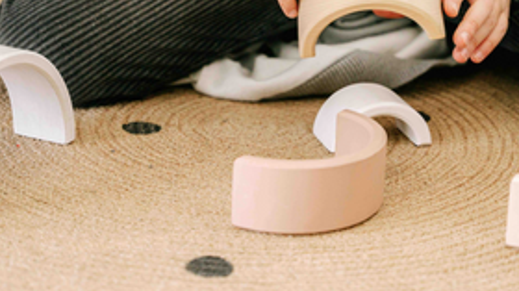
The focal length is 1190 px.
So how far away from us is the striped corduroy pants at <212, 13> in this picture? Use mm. It's 1040 millimeters away.
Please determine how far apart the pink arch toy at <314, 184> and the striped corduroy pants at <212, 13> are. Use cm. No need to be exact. Estimated: 30 centimeters.
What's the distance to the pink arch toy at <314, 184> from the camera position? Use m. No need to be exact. The pink arch toy at <314, 184> sits about 0.78 meters away.
